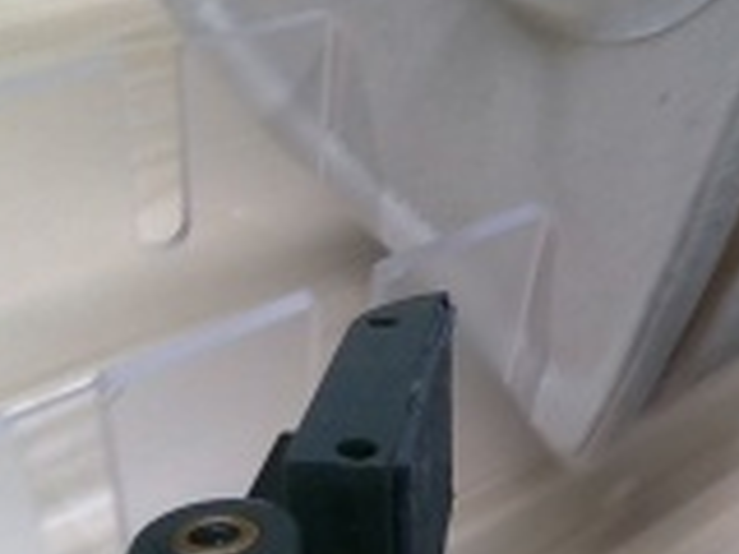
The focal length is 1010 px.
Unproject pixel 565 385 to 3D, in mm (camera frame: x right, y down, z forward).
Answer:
(30, 16, 149)

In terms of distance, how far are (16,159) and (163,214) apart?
33mm

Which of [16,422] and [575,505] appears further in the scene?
[575,505]

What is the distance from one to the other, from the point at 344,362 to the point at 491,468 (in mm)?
102

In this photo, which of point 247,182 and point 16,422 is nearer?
point 16,422

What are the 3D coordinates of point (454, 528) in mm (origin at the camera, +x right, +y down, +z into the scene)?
(16, 48, 188)

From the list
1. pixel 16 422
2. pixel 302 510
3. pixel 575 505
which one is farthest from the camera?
pixel 575 505

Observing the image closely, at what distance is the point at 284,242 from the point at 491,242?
81mm

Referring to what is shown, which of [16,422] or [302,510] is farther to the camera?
[16,422]

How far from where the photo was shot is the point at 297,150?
0.668 feet

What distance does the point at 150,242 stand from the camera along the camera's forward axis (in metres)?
0.20

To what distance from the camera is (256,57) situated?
0.627ft

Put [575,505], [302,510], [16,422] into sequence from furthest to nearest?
[575,505] → [16,422] → [302,510]

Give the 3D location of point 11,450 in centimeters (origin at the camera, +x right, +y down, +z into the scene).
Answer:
(-4.0, 2.0, 12.3)

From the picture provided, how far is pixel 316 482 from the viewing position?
8.0 cm

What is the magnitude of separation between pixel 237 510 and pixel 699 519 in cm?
13.7

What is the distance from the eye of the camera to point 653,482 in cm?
19.6

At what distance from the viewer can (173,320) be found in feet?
0.70

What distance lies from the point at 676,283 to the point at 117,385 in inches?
2.68

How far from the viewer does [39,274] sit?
19.2 centimetres

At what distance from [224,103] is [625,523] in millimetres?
109

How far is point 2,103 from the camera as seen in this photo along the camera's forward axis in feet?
0.56

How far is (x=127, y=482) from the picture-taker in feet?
0.45
